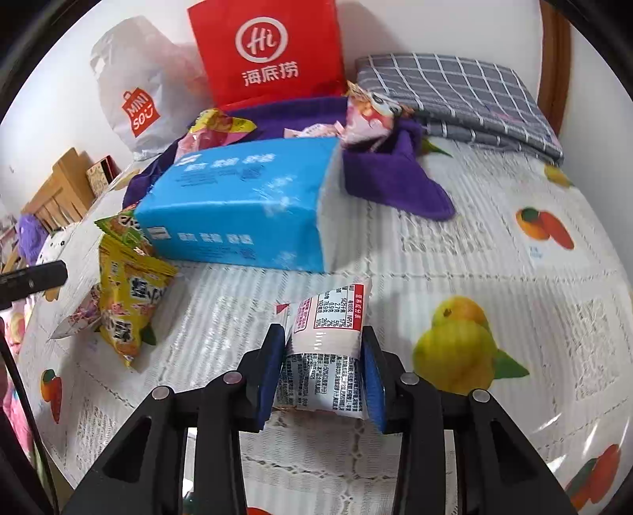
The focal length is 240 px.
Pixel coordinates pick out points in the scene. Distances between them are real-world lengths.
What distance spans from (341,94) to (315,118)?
0.204ft

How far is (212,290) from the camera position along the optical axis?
16.3cm

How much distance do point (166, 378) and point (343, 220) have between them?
17.1 cm

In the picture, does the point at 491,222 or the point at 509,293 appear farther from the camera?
the point at 491,222

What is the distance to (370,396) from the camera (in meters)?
0.082

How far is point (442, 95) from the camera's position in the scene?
24.8cm

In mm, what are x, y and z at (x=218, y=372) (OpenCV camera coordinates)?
(-60, 60, 125)

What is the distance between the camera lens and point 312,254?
146mm

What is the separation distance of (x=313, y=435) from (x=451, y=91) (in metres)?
0.442

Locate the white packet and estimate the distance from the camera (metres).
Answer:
[326,357], 0.098 metres

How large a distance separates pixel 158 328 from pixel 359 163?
20.0 cm

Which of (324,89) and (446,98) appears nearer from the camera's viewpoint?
(446,98)

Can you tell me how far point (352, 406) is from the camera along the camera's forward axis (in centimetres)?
9.2

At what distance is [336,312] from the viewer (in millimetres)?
110

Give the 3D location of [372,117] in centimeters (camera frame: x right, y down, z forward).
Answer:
(4.9, -14.5, 19.7)

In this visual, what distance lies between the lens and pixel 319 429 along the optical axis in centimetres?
10.1

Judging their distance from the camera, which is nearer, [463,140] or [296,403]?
[296,403]

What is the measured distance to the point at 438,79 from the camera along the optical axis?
0.282m
